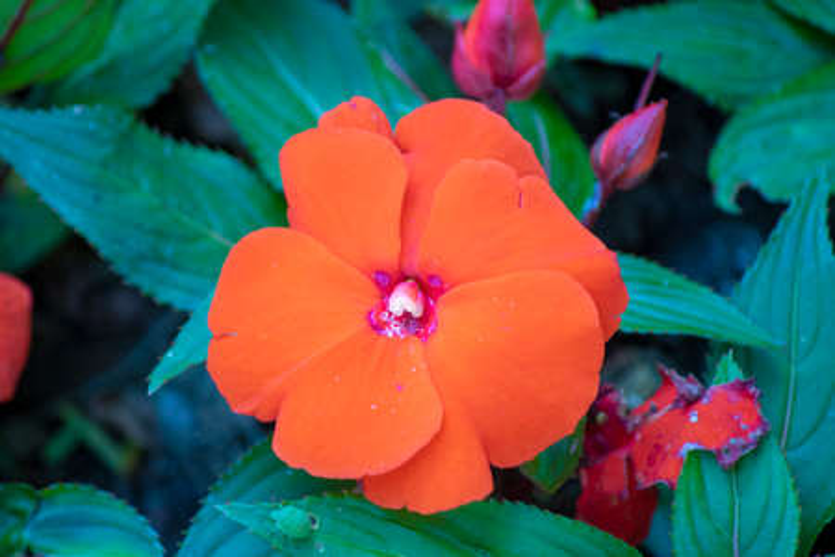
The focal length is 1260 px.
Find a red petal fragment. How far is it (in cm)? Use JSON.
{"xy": [698, 431], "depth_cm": 19.5}
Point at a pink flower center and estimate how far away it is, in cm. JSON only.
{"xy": [405, 307], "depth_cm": 18.1}
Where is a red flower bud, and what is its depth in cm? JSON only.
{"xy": [629, 149], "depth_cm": 20.7}
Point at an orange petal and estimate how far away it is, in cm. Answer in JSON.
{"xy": [514, 234], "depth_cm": 17.2}
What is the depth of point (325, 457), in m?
0.177
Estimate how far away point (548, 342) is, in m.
0.169
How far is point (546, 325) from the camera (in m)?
0.168
